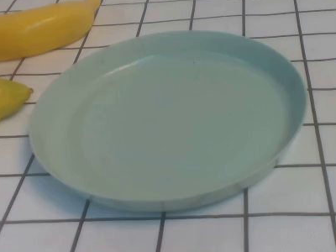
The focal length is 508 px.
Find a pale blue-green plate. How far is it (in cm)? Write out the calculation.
Pixel: (167, 116)
Opposite edges: (29, 121), (303, 121)
Size in pixels = 303 - 29 = 274 px
Physical size: about 18.8 cm
Depth = focal length * physical size / size in pixels = 508 * 18.8 / 274 = 34.9 cm
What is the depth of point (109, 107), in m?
0.390
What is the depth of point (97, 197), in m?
0.299
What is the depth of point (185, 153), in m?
0.342
